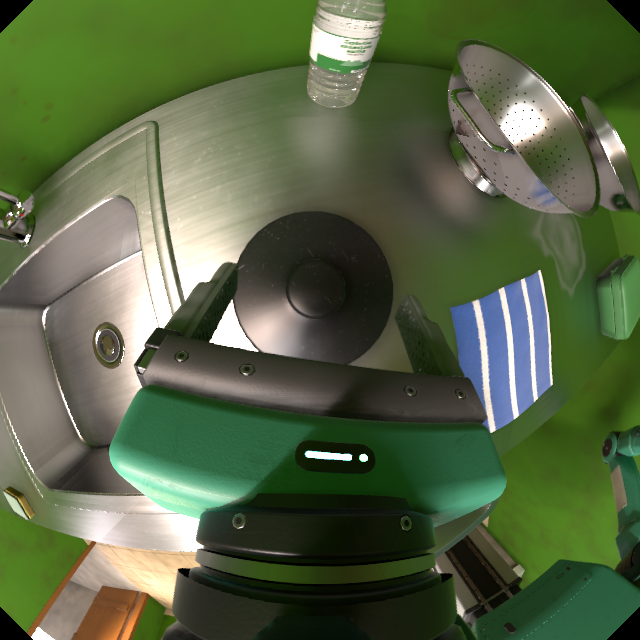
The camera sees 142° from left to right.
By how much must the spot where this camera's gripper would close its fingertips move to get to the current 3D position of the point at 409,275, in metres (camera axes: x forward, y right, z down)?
(0.093, 0.093, -0.028)

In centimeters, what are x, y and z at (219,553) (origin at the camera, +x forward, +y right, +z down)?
(3.3, -2.0, 4.6)

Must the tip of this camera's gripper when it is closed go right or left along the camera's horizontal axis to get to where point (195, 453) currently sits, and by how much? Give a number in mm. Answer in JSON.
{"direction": "left", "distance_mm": 28}

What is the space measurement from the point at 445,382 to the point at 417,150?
29.3cm

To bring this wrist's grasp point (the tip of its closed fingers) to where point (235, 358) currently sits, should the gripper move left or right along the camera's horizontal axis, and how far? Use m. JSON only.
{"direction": "left", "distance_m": 0.026}

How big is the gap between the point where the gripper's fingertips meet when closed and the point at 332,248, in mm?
74

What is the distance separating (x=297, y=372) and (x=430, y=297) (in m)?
0.23

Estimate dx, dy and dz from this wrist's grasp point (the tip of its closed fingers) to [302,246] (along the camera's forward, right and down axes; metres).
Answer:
(0.055, -0.016, -0.045)

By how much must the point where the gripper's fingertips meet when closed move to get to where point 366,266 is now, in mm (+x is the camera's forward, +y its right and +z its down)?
(62, 41, -29)

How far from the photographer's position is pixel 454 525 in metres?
0.19

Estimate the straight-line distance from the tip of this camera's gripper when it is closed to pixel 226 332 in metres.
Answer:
0.12

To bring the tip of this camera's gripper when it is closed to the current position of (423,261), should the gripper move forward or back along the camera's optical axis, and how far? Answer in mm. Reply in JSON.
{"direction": "forward", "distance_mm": 94}

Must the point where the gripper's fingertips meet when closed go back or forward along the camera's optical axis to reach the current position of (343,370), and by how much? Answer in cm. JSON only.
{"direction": "back", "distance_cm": 8.5}

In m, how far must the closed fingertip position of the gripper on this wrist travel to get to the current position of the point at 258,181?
0.16

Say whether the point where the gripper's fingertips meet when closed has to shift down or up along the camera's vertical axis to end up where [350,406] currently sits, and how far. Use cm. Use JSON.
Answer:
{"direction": "down", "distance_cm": 4.2}

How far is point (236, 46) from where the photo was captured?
0.17 m

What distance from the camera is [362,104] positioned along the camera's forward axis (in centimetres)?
24.1

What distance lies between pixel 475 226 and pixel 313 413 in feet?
1.01

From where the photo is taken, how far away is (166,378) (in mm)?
61

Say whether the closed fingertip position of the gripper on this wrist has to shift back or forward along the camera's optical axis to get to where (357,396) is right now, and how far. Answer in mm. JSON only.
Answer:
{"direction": "back", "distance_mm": 92}
